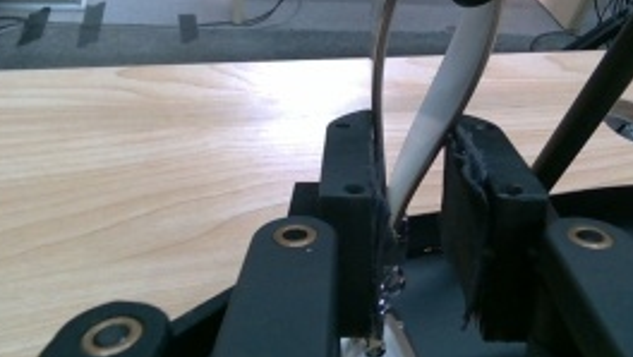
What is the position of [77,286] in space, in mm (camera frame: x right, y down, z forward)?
(-99, 45, 227)

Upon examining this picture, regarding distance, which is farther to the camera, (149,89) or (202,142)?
(149,89)

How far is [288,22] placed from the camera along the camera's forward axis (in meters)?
1.536

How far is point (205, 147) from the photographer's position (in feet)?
0.945

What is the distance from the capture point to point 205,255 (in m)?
0.244

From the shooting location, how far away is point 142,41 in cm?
137.3

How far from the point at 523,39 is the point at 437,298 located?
1.756 m

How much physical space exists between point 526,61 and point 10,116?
345mm

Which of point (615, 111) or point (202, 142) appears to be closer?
point (202, 142)

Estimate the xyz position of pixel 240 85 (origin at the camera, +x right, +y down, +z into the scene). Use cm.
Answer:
(-4.7, -5.9, 32.8)

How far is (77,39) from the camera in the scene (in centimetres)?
134.3

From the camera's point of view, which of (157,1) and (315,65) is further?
(157,1)

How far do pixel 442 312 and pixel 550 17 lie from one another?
197.3 centimetres

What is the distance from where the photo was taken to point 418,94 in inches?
13.42

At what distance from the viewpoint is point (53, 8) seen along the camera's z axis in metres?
1.413

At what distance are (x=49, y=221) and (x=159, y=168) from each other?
0.181 feet

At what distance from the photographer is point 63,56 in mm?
1293
